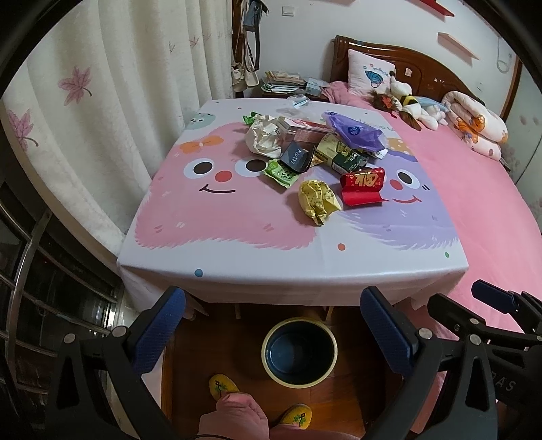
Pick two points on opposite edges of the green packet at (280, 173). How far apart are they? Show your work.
Physical size ≈ 6.0 cm
Opposite edges: (266, 164), (294, 182)
Size in the image = √((294 - 266)² + (182 - 164)²) = 33 px
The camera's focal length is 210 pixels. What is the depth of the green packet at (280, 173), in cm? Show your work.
Distance from the camera = focal length · physical size / size in the image = 210 · 6.0 / 33 = 38.2 cm
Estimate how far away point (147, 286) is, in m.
0.33
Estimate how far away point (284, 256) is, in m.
0.29
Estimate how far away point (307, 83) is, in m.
1.13
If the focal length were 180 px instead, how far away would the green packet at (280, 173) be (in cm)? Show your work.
Distance from the camera = focal length · physical size / size in the image = 180 · 6.0 / 33 = 32.7 cm
